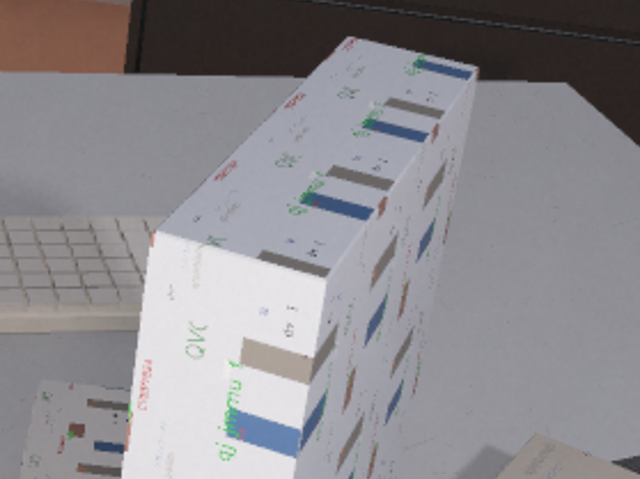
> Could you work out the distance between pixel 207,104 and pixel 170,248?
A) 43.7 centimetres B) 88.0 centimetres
B
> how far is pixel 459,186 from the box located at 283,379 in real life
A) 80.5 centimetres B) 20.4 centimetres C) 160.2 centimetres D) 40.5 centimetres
A
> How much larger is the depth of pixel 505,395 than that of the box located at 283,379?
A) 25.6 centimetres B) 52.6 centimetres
B
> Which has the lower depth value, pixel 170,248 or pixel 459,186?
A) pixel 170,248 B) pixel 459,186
A
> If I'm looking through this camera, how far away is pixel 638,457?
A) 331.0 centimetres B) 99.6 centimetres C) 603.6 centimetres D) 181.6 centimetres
B
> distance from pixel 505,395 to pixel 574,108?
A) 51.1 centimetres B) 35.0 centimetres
A
